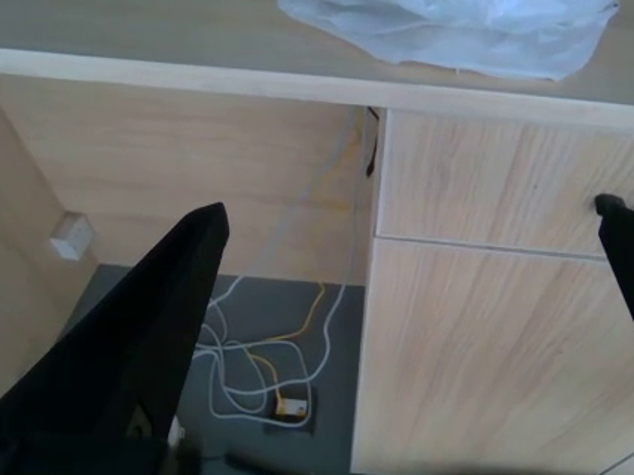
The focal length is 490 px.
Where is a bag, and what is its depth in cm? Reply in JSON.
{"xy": [493, 18], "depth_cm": 24.9}
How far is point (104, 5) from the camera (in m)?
0.34
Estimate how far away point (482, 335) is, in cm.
49.9
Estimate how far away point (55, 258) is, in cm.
107.9
